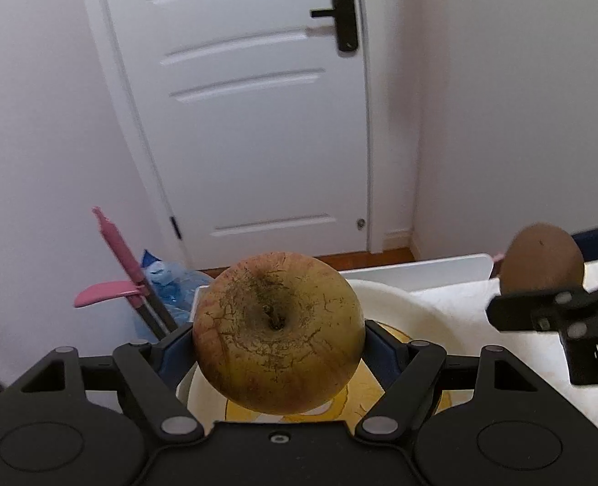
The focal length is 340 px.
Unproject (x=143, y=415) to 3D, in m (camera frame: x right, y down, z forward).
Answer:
(-0.033, 0.037, 0.061)

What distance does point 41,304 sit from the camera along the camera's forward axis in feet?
1.862

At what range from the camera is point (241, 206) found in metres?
1.257

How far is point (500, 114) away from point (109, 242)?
758 millimetres

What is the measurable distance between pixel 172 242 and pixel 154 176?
0.304 m

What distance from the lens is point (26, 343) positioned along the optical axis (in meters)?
0.495

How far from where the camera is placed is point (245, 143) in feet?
3.609

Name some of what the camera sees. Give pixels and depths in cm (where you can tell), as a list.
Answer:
- yellow-red apple (279, 332): 12.1 cm
- kiwi (543, 259): 12.9 cm
- white-clothed table (513, 345)
- cream bowl (417, 313): 25.0 cm

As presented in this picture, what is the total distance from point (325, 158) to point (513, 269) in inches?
41.74

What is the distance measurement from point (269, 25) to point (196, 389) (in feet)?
3.225

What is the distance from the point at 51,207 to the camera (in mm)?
638

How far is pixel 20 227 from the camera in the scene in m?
0.525

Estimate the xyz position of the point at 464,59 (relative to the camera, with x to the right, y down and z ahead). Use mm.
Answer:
(416, -456, 688)

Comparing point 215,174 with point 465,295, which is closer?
point 465,295

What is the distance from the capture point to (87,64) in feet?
2.526

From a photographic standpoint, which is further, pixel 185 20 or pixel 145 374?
pixel 185 20

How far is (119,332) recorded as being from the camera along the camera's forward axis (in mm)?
876

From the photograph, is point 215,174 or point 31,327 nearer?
point 31,327
